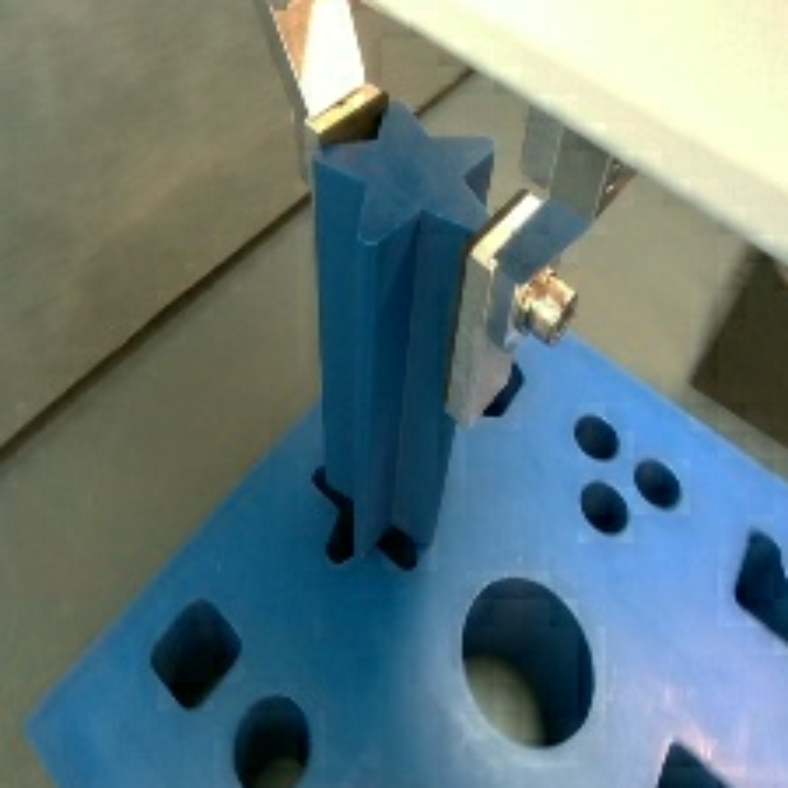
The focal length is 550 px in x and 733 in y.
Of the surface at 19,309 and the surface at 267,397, the surface at 19,309 is higher.
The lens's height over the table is 219 millimetres.
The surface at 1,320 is 33 millimetres above the table.
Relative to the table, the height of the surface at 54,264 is 38 millimetres.
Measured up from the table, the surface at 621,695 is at 50 millimetres.
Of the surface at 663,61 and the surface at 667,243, the surface at 663,61 is higher.
